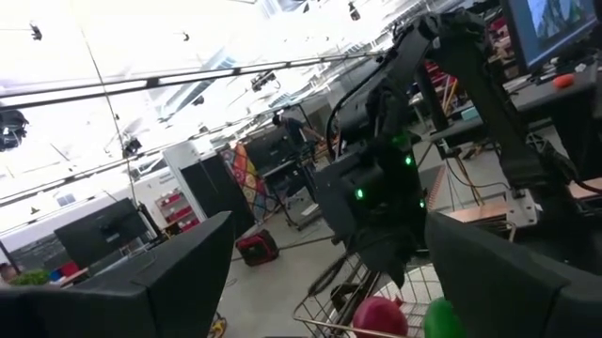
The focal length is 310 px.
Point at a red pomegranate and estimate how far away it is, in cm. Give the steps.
Position in the image: (379, 315)
Edge pixels: (356, 310), (405, 318)
Apparent size = √((405 − 356)² + (318 − 310)²) = 50 px
Physical size ≈ 7.3 cm
Distance = focal length × physical size / apparent size = 310 × 7.3 / 50 = 45.3 cm
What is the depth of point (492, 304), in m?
0.074
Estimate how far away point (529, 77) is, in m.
1.087
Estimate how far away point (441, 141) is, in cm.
110.8
